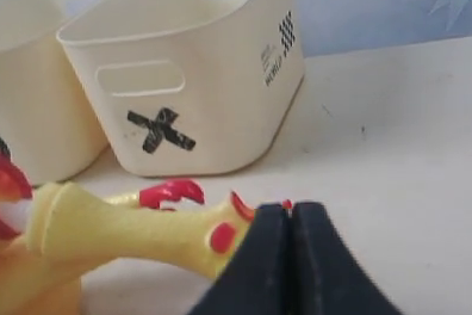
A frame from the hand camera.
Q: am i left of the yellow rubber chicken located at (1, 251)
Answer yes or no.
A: no
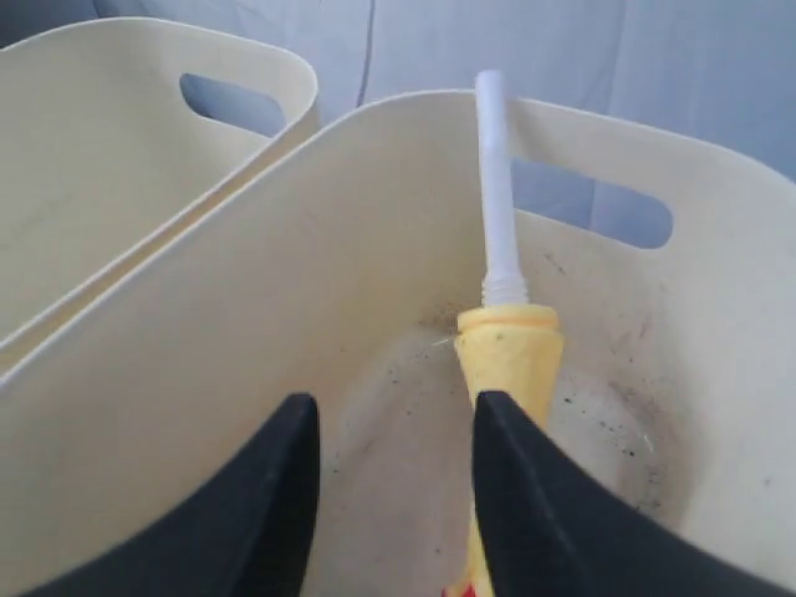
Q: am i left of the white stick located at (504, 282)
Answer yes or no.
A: yes
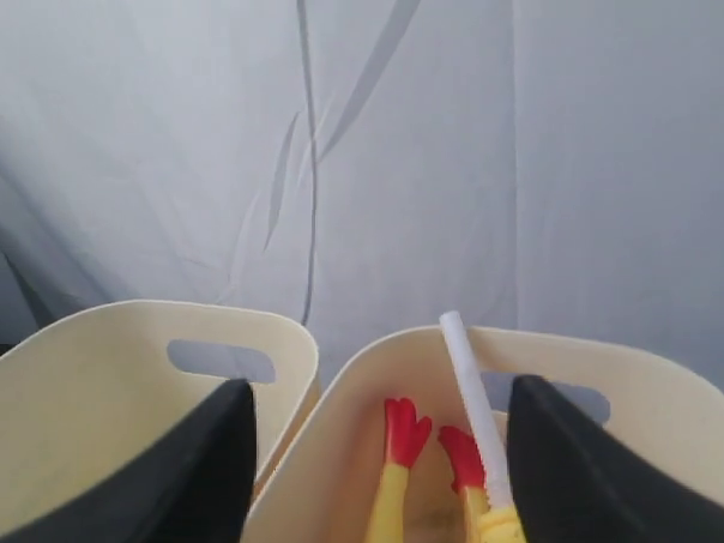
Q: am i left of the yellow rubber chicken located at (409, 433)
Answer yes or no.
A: yes
